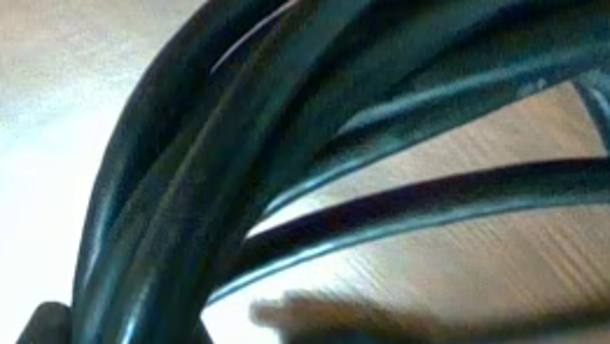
Input: In this picture, how far from the camera is the spot at pixel (x=118, y=29)?
Output: Around 16 cm
Input: Along the viewing direction, how far away is the spot at pixel (x=26, y=293)?
Output: Around 20 cm
Input: Which of these is closer to the viewer: the spot at pixel (x=139, y=15) or the spot at pixel (x=244, y=314)?
Output: The spot at pixel (x=139, y=15)
Input: How far away does the spot at pixel (x=608, y=312) sit from the point where this was shot?
Output: Around 25 cm
